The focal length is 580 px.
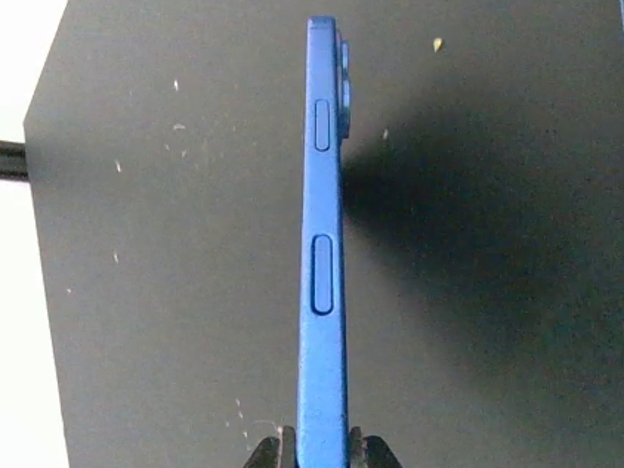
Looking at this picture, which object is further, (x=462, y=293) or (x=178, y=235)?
(x=178, y=235)

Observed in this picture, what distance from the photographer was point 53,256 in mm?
479

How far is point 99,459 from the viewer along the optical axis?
0.390 meters

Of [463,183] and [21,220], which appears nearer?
[463,183]

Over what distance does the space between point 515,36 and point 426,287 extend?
7.4 cm

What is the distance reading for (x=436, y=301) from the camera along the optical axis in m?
0.172

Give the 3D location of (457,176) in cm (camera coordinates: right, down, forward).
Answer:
(4.2, -1.6, 16.8)

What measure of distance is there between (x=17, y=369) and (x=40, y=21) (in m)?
0.302

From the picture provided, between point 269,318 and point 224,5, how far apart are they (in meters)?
0.148

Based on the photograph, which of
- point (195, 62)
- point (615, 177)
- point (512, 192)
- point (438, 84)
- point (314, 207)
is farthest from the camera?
point (195, 62)

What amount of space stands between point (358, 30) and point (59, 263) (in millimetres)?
355

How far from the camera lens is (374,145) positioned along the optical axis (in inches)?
7.68

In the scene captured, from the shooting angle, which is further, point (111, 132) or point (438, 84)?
point (111, 132)

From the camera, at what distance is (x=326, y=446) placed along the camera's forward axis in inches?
3.11

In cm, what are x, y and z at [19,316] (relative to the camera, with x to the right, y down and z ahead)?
(-27.2, 7.7, 53.9)

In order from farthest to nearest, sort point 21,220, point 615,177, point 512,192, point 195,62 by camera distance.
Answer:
point 21,220, point 195,62, point 512,192, point 615,177

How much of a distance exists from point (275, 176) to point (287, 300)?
0.051 m

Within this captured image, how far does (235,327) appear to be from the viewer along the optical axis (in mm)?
258

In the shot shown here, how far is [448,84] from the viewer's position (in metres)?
0.172

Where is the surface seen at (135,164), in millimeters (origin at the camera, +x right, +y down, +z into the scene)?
(-106, -41, 352)

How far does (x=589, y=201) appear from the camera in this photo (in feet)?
0.454

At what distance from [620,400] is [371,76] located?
124mm

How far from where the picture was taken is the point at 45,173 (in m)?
0.510
